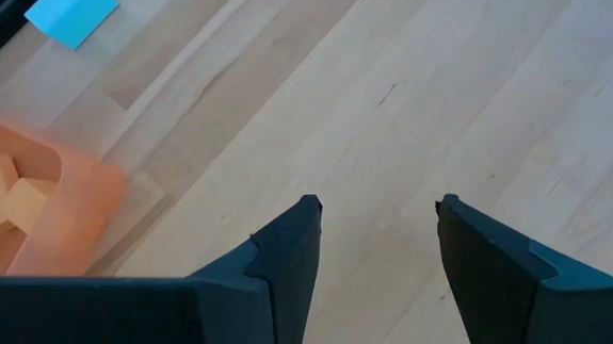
<question>Give me the depth of the teal block at (x=70, y=7). In millimeters, please. Leave out the unit.</question>
<answer>292</answer>
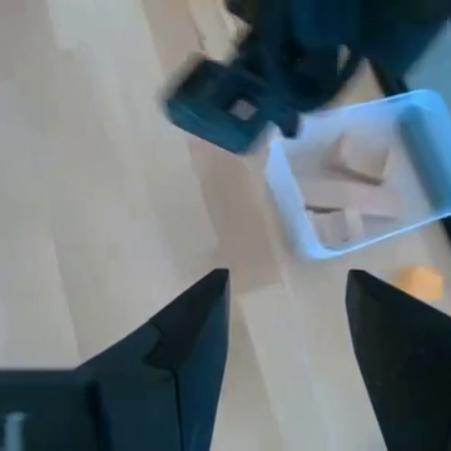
<question>Give me the depth of the orange block at (x=421, y=282). In millimeters, please. Leave out the unit.</question>
<answer>384</answer>
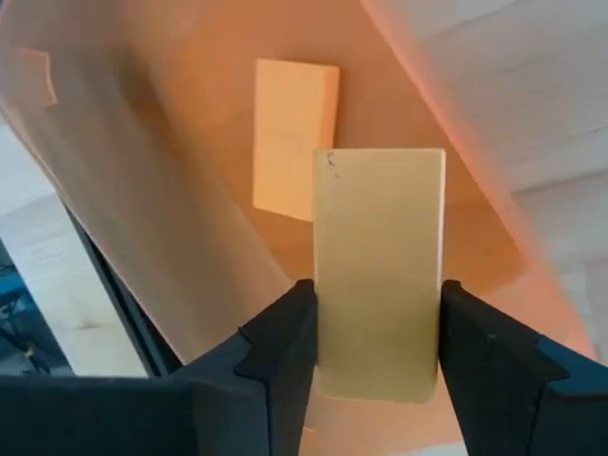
<question>Give me the depth of the orange block at (x=378, y=271). In millimeters, please. Leave out the unit.</question>
<answer>92</answer>
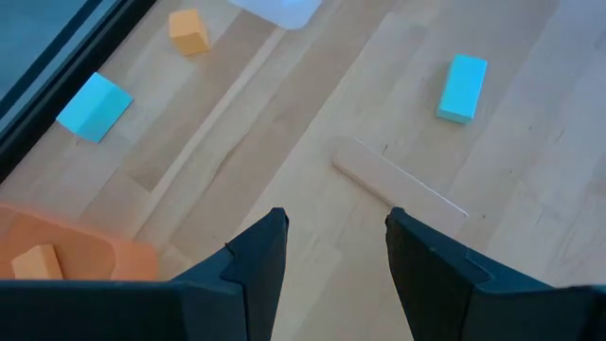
<question>Give me the depth of the long wooden block at (x=398, y=185). In millimeters, please. Leave out the unit.</question>
<answer>274</answer>
